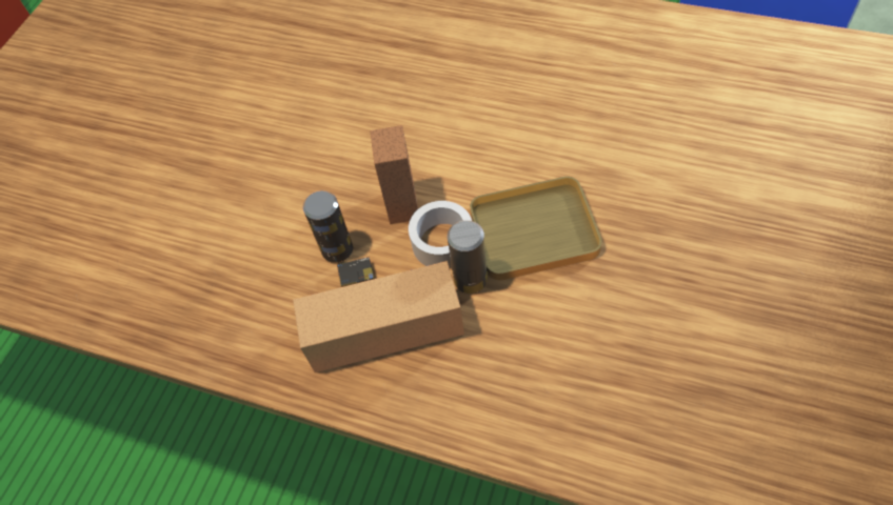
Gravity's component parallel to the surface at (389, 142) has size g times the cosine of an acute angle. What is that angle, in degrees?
About 90°.
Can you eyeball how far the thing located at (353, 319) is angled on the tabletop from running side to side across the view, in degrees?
About 14°.
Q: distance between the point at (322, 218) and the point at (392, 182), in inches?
About 5 inches.
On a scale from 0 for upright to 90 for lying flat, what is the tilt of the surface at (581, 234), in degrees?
About 90°.
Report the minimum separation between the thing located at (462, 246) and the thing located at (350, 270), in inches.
About 5 inches.
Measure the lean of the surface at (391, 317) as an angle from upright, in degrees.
About 90°.
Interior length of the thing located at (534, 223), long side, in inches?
About 7 inches.
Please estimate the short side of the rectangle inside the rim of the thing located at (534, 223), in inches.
About 6 inches.
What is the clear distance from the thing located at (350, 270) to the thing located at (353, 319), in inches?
About 2 inches.
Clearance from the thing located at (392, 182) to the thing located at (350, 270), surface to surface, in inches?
About 3 inches.
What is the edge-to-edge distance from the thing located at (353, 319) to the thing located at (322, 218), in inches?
About 4 inches.
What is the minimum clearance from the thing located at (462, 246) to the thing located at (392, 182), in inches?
About 5 inches.
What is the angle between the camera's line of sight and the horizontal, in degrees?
About 58°.
